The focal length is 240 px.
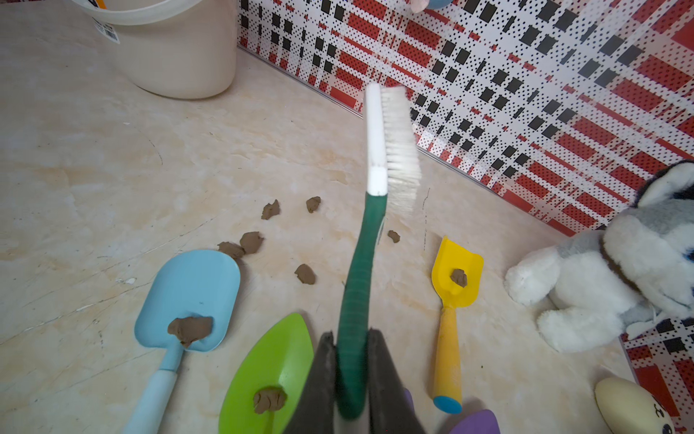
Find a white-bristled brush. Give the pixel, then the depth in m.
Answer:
(398, 143), 0.133 m

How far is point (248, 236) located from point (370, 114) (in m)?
0.204

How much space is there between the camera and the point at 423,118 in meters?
0.561

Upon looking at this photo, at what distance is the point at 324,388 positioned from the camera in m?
0.067

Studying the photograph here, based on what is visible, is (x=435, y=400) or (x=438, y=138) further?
(x=438, y=138)

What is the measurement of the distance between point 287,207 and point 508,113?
18.47 inches

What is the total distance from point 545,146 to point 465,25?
27.6 centimetres

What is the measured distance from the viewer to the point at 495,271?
0.389m

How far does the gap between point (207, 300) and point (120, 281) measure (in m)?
0.077

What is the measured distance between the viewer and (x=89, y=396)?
0.577ft

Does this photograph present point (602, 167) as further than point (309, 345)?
Yes

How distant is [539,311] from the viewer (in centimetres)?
36.6

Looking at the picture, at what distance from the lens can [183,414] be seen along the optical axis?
0.185 meters

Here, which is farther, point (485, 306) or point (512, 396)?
point (485, 306)

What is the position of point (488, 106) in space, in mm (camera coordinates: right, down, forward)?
(284, -203, 496)

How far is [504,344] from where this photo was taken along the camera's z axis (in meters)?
0.313

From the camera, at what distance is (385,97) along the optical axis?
0.155m

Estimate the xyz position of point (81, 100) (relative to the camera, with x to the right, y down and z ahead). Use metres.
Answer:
(-0.361, -0.141, 0.326)
